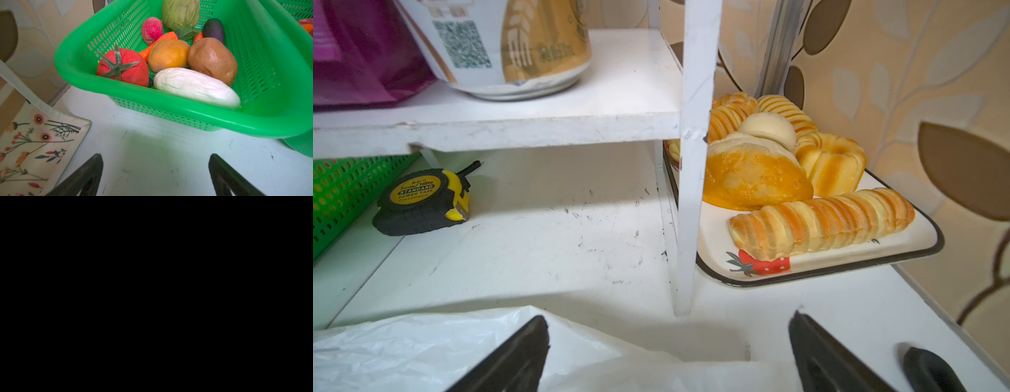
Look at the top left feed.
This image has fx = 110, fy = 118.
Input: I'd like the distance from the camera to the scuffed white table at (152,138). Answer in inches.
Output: The scuffed white table at (152,138) sits about 6.5 in away.
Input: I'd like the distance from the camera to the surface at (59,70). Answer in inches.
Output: The surface at (59,70) sits about 4.2 in away.
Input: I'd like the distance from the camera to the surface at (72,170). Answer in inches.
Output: The surface at (72,170) sits about 5.7 in away.
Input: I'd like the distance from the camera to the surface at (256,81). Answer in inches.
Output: The surface at (256,81) sits about 5.8 in away.
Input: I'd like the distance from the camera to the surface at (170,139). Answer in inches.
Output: The surface at (170,139) sits about 6.5 in away.
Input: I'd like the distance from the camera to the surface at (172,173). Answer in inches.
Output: The surface at (172,173) sits about 5.6 in away.
